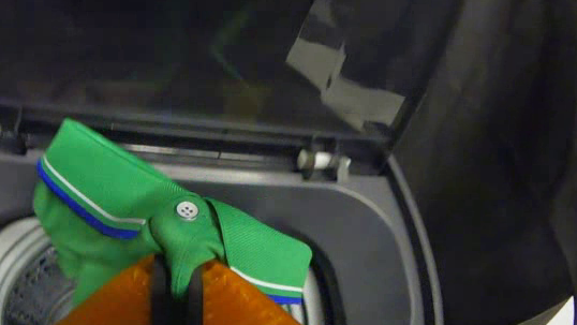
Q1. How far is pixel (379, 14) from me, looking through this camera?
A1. 21 centimetres

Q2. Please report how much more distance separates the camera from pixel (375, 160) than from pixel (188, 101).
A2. 7 centimetres

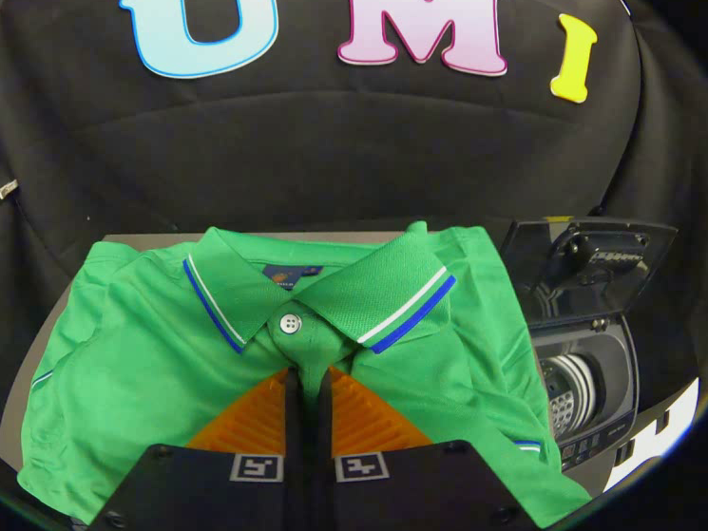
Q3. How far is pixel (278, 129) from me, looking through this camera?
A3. 56 centimetres

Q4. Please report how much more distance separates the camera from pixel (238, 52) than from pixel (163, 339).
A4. 25 centimetres

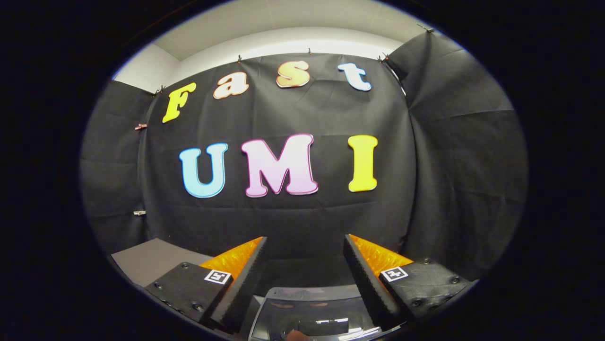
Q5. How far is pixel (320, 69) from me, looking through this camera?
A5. 72 centimetres

